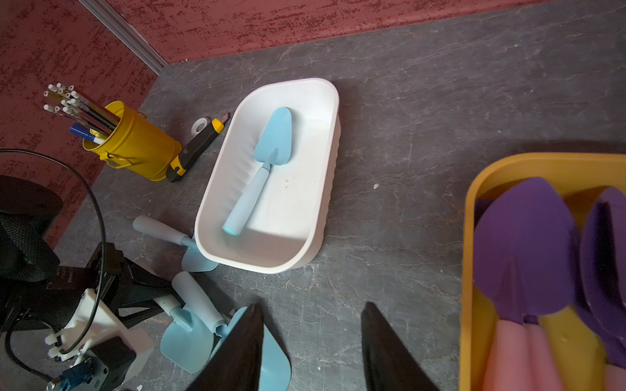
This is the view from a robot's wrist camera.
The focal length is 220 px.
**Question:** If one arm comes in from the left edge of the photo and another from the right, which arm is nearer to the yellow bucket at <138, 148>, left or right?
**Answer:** left

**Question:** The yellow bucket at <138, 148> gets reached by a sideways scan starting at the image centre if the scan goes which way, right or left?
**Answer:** left

